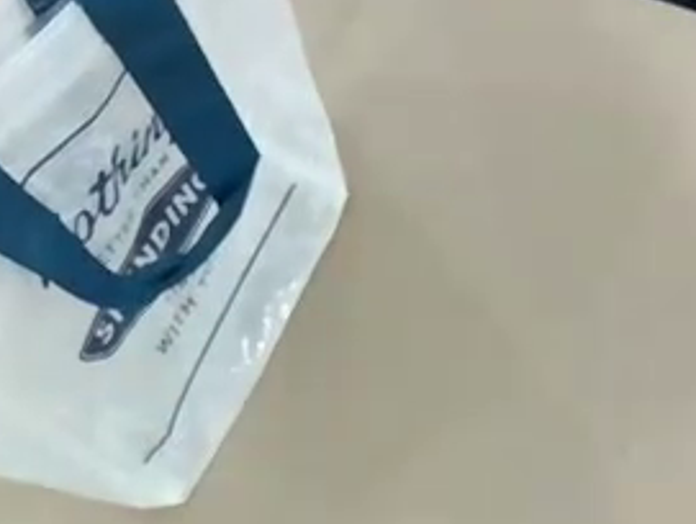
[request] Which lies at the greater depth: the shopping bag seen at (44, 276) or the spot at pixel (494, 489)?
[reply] the spot at pixel (494, 489)
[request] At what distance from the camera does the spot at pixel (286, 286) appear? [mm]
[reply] 603 mm
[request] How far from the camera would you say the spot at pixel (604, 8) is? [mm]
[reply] 624 mm
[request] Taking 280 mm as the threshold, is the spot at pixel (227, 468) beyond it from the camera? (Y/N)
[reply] Y
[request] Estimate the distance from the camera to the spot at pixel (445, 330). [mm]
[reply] 570 mm
